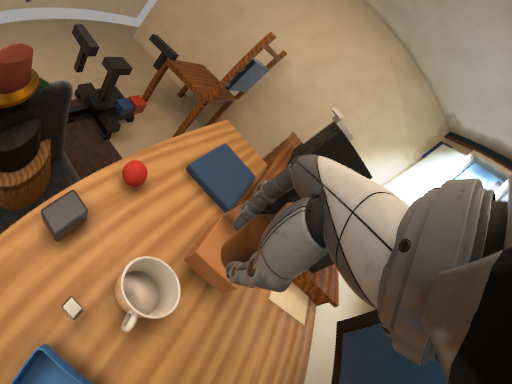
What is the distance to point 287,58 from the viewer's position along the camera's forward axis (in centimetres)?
190.5

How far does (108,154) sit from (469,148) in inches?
132.68

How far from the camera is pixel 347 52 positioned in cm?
167.3

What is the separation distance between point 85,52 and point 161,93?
5.083 ft

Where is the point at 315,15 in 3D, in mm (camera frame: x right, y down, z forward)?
(682, -2023, 1551)

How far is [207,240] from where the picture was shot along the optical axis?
39.1 centimetres

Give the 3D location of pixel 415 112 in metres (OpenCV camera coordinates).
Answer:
(1.926, -0.960, 1.702)

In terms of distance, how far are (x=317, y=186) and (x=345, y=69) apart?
7.843 ft

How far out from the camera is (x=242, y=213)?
18.7 cm

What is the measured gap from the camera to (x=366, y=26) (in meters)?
1.435

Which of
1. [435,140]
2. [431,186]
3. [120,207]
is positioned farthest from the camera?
[435,140]

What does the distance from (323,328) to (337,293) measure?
0.938m

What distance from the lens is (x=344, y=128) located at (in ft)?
2.768

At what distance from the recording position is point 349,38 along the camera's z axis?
158.1 cm

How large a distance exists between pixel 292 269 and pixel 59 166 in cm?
131.5

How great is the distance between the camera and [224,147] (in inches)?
30.53

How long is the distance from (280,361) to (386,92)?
2.550 m

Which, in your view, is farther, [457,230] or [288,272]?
[288,272]

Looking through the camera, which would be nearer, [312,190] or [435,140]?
[312,190]

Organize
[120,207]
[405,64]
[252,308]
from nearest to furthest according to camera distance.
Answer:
[120,207] → [252,308] → [405,64]

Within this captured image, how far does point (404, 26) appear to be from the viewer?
3.616 feet

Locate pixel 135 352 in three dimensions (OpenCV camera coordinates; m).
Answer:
(-0.219, 0.292, 0.226)

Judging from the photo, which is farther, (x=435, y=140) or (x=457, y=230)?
(x=435, y=140)
